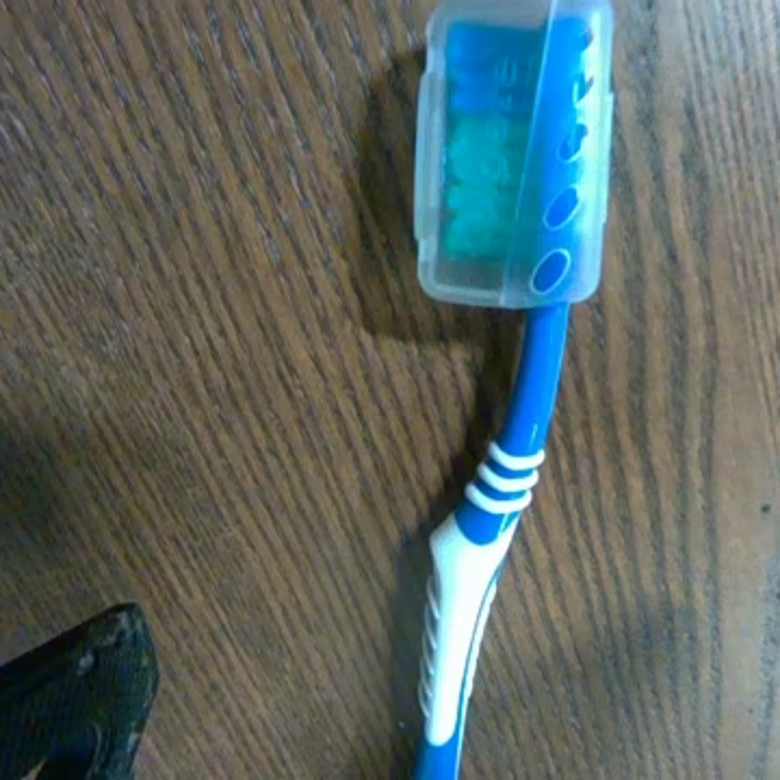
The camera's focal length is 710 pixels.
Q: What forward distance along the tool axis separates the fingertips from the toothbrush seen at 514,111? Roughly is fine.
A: 18 mm
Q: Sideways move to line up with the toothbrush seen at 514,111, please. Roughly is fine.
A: Right 3 mm
